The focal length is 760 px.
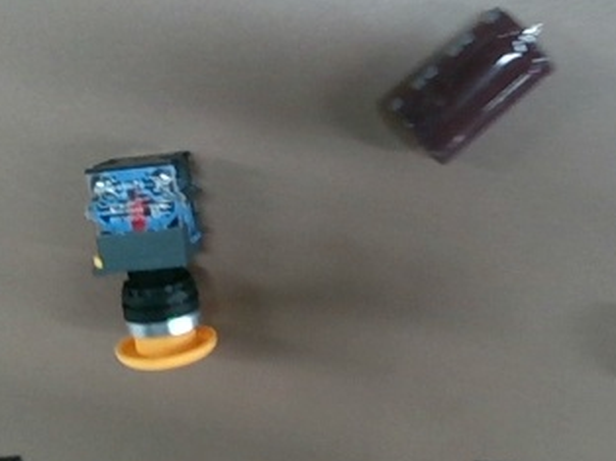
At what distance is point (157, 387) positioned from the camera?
327 millimetres

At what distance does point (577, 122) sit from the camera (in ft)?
0.923

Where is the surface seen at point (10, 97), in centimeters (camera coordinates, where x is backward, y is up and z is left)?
(-29.2, 5.2, 11.5)

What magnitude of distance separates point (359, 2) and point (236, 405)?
0.569ft

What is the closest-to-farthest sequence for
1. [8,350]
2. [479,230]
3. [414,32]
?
[414,32] → [479,230] → [8,350]

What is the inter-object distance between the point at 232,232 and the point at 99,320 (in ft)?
0.230

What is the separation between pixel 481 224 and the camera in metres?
0.296

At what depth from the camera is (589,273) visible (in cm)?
29.9

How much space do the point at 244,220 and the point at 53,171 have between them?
0.257ft

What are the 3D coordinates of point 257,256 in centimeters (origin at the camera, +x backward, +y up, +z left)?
(-30.6, -1.0, 2.0)

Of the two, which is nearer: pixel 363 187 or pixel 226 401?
pixel 363 187

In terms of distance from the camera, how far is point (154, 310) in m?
0.284

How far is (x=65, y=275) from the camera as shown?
314 millimetres

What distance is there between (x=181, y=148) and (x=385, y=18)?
9.2 centimetres

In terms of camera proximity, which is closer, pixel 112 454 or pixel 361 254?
pixel 361 254

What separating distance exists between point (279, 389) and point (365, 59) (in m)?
0.141

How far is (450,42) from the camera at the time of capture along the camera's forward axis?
0.275m

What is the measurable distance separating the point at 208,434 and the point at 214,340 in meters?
0.057

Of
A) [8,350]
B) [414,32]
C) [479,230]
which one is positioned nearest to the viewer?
[414,32]

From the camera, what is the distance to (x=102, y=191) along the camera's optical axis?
27.3cm

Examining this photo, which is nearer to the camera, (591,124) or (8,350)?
(591,124)

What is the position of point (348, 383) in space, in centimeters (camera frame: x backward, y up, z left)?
(-32.1, -6.4, -1.7)

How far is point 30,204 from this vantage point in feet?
1.001
